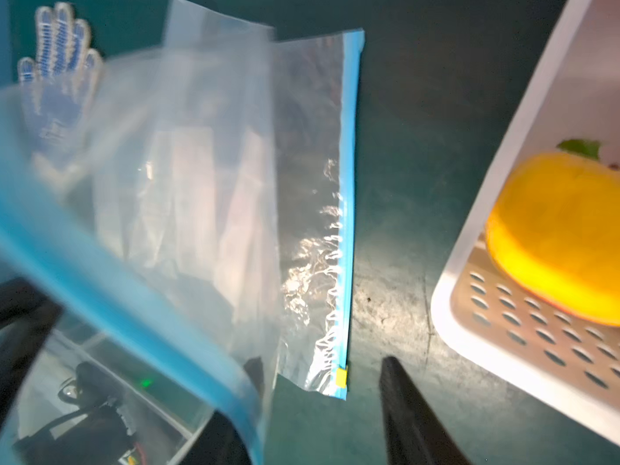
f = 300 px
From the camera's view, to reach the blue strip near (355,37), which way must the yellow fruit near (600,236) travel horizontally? Left.
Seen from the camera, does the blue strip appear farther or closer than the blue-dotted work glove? Closer.
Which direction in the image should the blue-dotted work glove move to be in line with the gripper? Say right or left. Right.
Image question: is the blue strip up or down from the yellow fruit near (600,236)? Up.
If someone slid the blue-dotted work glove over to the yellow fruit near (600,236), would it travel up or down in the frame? Down.
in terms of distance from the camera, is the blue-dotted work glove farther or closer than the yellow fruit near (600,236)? Farther.
